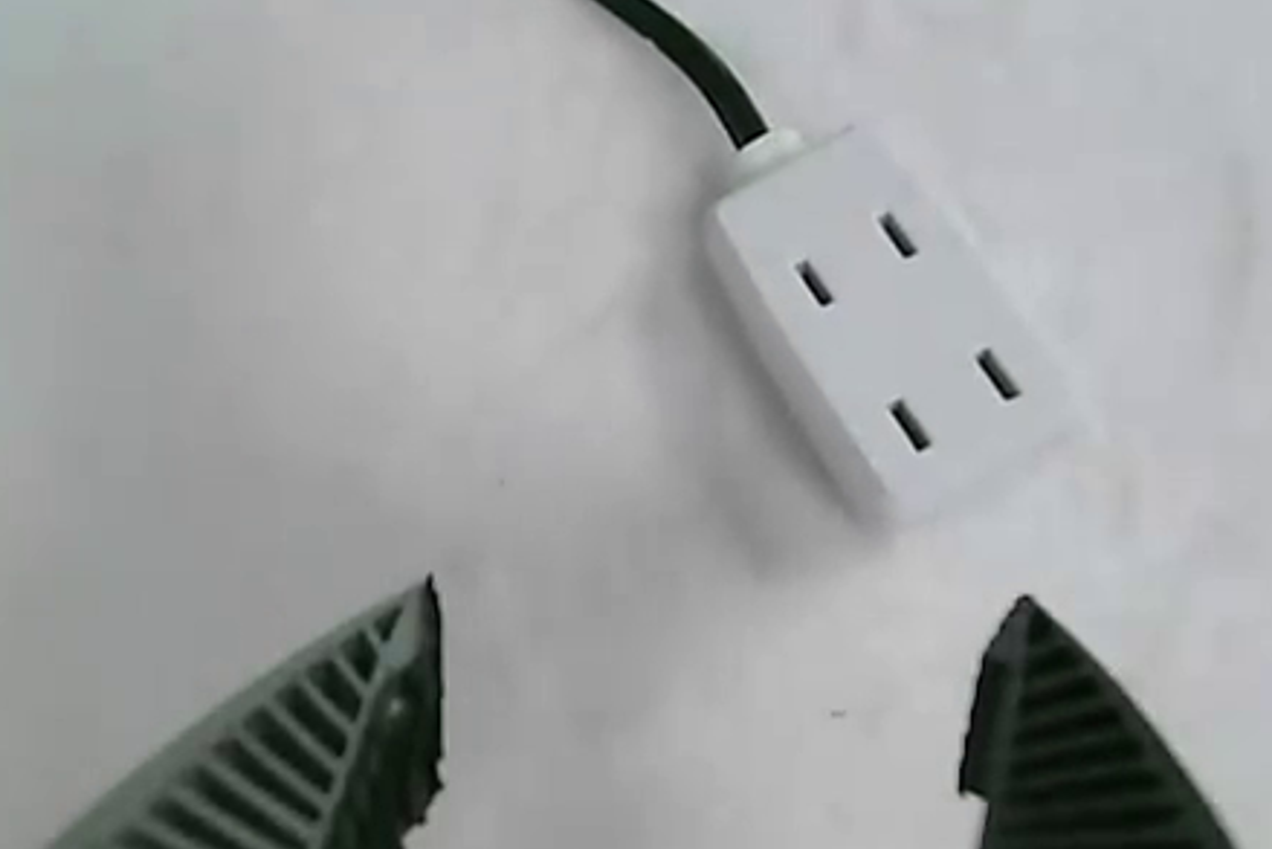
the white two-prong plug at pixel (x=919, y=386) width across (metres): 0.030
